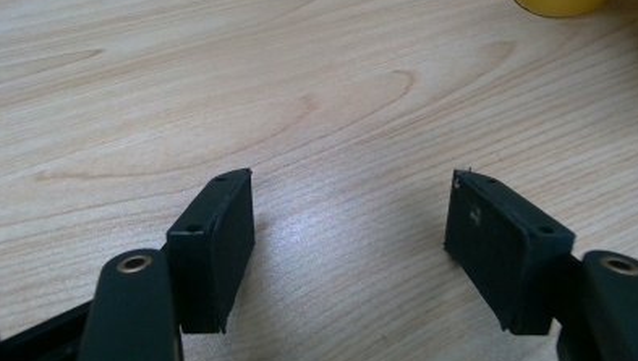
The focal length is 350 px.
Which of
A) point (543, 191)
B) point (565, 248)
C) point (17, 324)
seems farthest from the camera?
point (543, 191)

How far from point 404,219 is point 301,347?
0.05m

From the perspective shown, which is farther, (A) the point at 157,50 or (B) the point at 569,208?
(A) the point at 157,50

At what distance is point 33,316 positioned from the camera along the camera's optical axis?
9.5cm

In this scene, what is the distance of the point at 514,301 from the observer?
0.07 m

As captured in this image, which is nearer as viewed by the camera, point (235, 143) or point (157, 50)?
point (235, 143)

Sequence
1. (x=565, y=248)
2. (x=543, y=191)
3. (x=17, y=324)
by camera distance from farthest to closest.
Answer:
(x=543, y=191) > (x=17, y=324) > (x=565, y=248)

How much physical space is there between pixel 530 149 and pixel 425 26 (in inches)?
2.84

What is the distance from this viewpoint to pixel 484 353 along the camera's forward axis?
91 millimetres

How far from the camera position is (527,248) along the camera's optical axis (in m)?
0.06

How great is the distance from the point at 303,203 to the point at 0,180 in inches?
4.00

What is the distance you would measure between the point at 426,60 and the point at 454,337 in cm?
10.6

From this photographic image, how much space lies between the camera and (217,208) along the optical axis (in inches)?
2.89

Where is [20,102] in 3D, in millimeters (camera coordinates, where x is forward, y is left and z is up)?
(133, 114, 30)

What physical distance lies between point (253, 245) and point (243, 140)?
41 millimetres

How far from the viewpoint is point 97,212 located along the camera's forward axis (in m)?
0.11

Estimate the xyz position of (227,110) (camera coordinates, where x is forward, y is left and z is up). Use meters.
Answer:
(0.132, 0.034, 0.026)

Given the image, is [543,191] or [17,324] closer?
[17,324]

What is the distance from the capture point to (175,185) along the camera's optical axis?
115 millimetres

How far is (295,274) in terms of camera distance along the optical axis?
101 mm

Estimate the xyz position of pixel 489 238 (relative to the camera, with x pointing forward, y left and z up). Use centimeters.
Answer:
(7.5, -3.6, -1.2)

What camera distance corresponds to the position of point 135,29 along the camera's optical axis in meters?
0.15

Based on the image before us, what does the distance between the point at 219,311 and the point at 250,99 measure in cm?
8.7
